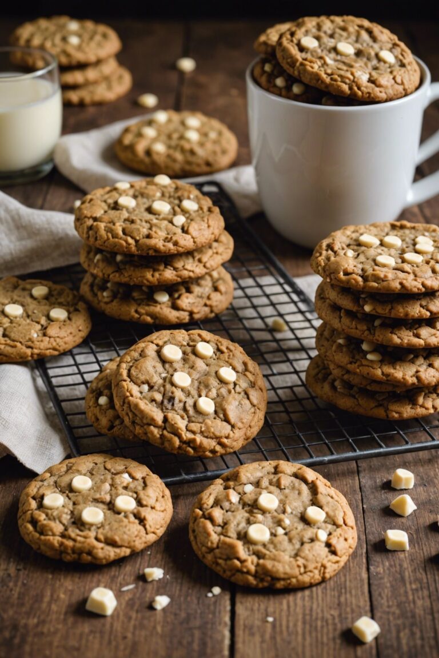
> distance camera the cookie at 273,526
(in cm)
about 57.1 cm
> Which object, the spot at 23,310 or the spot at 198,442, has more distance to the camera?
the spot at 23,310
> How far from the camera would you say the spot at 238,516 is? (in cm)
about 57.5 cm
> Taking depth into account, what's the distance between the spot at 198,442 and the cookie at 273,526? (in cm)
about 5.8 cm
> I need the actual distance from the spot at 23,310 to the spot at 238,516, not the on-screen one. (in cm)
about 19.9 cm
